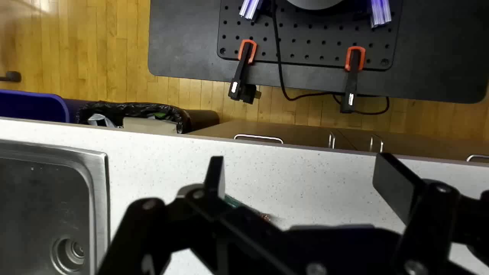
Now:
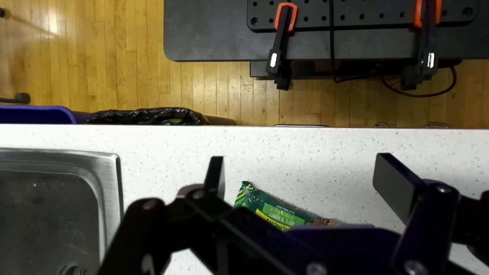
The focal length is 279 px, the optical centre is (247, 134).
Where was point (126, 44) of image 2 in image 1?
[117, 32]
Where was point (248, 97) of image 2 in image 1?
hidden
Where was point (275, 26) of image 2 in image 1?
[238, 58]
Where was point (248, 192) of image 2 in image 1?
hidden
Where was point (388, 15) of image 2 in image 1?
[326, 57]
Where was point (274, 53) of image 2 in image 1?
[235, 82]
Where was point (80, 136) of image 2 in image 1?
[75, 136]
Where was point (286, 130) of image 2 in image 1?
[239, 145]
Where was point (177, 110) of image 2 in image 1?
[161, 107]
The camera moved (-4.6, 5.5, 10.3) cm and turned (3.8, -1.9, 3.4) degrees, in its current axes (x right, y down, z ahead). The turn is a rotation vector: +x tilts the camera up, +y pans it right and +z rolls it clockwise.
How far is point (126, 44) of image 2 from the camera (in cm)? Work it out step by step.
Match in image 1: (117, 32)
Lens distortion: small
With the camera's turn undone = (117, 32) rotated by (-3.8, 1.9, -3.4) degrees = (126, 61)
Disparity in y = 61 - 44 = 17 px
Pixels from centre = 61 - 134 = -73 px
Depth = (focal length * move down - pixels from centre * move ahead) / disparity = (279 * 5.5 - (-73) * 10.3) / 17 = (1534.5 - (-751.9)) / 17 = 2286.4 / 17 = 134.5 cm
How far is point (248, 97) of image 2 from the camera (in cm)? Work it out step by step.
Match in image 1: hidden, so can't triangulate
Depth by eye: about 124.4 cm
